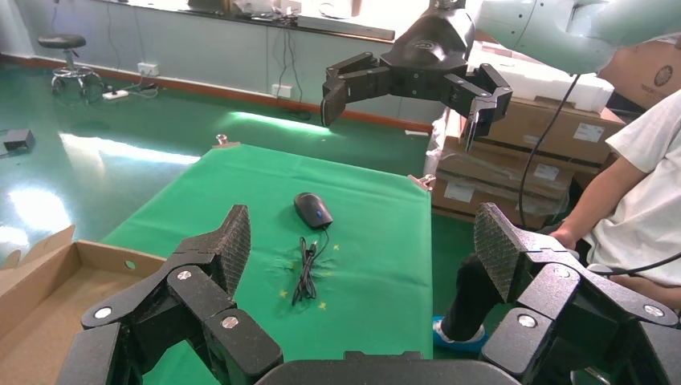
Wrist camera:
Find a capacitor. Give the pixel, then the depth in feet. capacitor not visible
Does the spot at <328, 257> fall at a range of less than 4 ft from the camera? Write 1 for yes and 0 for no. 1
The spot at <91, 169> to the mouse at <313, 209>, how far (feet)? ~6.9 ft
Judging by depth only, is the spot at <248, 297> nearer to the viewer than the spot at <61, 43>? Write 1 for yes and 0 for no. 1
